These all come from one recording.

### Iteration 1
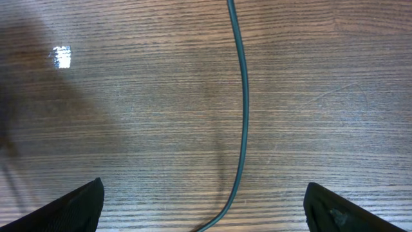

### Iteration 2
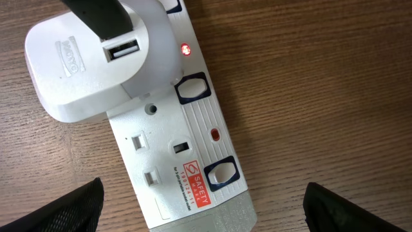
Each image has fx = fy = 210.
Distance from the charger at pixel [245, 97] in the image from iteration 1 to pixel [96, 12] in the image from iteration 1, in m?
Roughly 0.139 meters.
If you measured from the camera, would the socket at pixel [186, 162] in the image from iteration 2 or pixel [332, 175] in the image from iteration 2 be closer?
The socket at pixel [186, 162] in the image from iteration 2.
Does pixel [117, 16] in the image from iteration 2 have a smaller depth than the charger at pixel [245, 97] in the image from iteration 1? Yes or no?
Yes.
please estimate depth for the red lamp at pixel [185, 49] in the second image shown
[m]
Roughly 0.118 meters.
